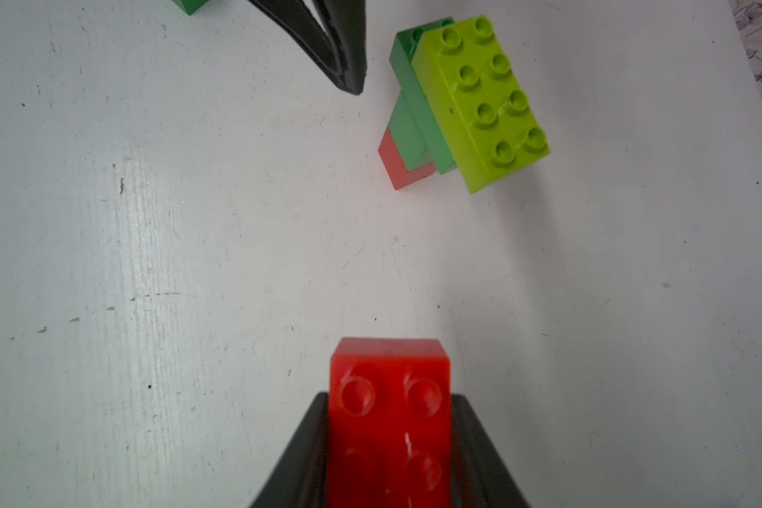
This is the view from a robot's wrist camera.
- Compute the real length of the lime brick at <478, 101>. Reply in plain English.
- Somewhere around 0.062m.
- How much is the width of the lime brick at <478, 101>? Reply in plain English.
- Roughly 0.037m.
